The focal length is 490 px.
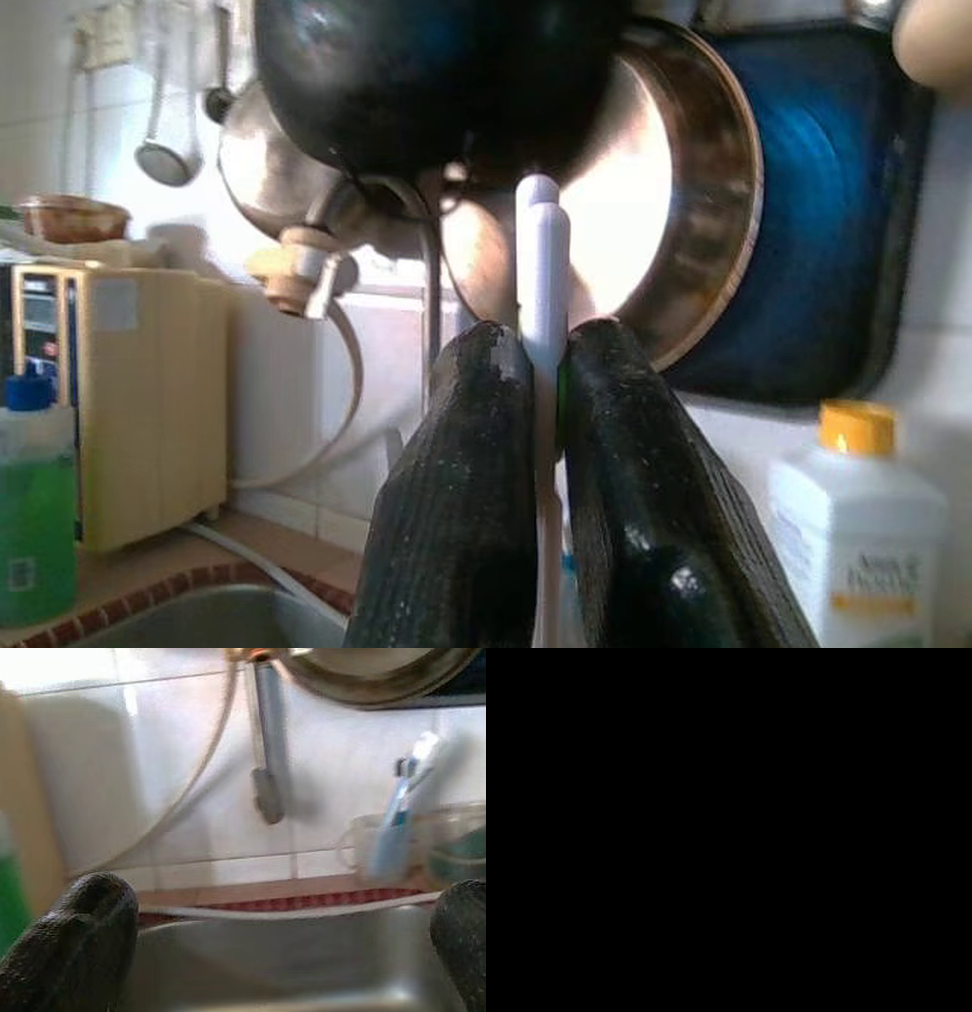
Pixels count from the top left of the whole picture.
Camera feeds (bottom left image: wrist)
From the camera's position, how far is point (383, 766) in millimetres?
606

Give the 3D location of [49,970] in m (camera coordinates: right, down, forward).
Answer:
(-0.027, 0.020, 0.065)

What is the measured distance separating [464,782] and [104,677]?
464 mm

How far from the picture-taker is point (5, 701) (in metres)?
0.522

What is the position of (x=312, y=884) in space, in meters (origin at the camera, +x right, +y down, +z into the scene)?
(0.091, 0.071, 0.618)

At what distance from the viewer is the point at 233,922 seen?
0.566 m

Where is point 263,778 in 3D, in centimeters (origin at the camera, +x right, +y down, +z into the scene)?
(2.3, -5.7, 54.4)

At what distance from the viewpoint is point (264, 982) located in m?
0.589

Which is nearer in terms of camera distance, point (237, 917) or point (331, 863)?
point (237, 917)

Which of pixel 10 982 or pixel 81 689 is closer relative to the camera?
pixel 10 982

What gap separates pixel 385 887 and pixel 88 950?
0.545m

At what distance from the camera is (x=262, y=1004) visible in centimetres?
59.0

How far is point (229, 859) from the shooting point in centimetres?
64.2

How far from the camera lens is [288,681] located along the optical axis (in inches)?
22.97

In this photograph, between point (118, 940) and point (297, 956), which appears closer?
point (118, 940)

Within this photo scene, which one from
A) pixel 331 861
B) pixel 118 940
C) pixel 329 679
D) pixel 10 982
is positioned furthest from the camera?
pixel 331 861

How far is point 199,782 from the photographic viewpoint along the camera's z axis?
0.617 meters

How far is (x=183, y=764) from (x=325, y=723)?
18.2cm

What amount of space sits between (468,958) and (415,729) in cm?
55.5

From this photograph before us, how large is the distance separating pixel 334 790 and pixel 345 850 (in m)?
0.079

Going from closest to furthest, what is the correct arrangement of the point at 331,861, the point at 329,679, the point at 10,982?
the point at 10,982, the point at 329,679, the point at 331,861

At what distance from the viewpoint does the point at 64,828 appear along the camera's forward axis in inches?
24.90

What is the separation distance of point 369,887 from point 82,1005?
0.546 metres
